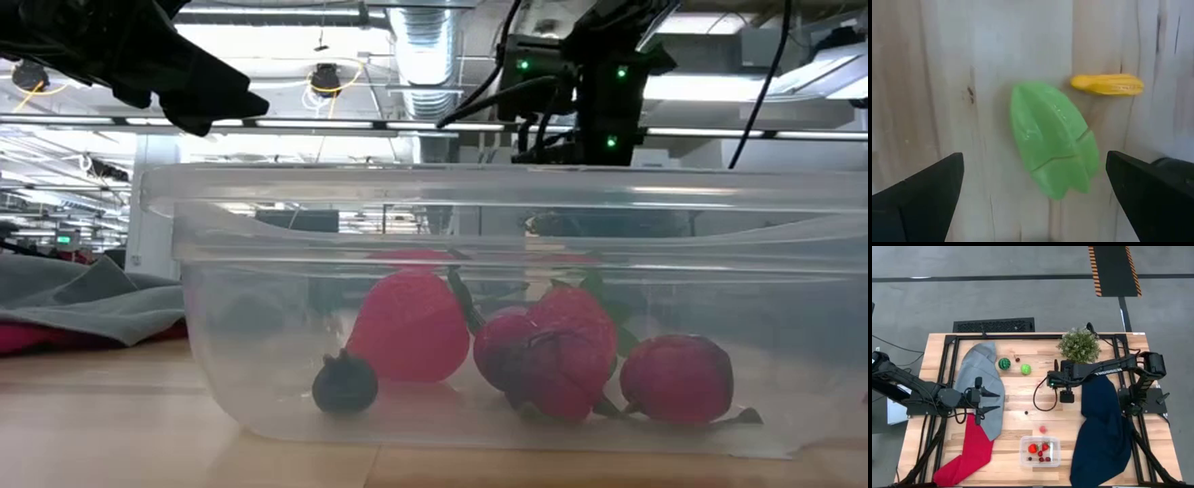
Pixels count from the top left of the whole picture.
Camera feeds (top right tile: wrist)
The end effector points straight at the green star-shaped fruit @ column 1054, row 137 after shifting 1.3 cm right and 0.2 cm up.
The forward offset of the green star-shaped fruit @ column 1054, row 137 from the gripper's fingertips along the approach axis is 2.2 cm.
